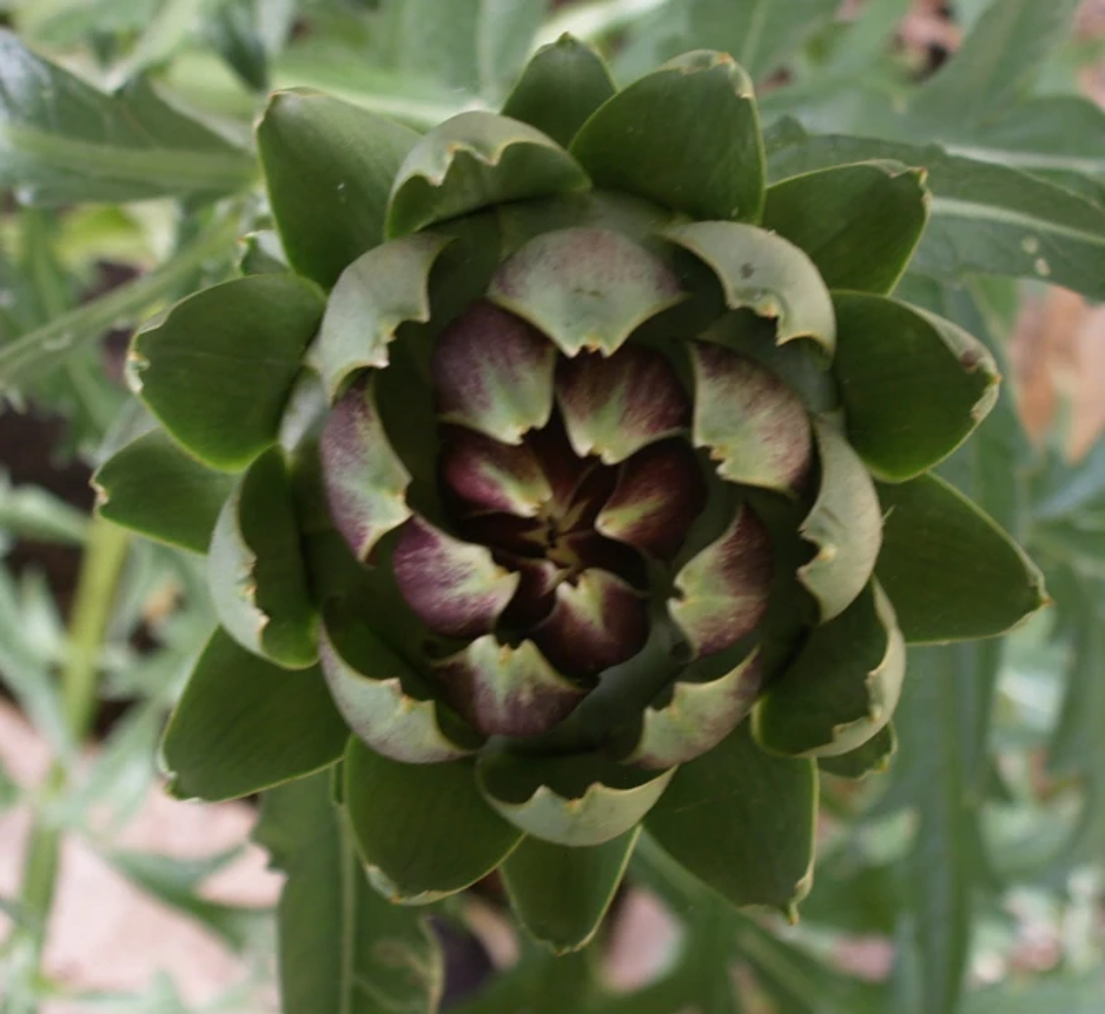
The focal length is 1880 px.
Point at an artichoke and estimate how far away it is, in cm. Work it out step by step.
Position in the image: (561, 488)
Opposite edges: (111, 515), (991, 396)
Size in the image = sqrt((991 - 111)^2 + (515 - 396)^2) = 888 px
True size: about 10.0 cm
Distance from the camera = focal length * true size / size in the image = 1880 * 10.0 / 888 = 21.2 cm
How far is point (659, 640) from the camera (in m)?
0.222
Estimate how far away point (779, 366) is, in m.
0.212
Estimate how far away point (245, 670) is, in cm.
21.7
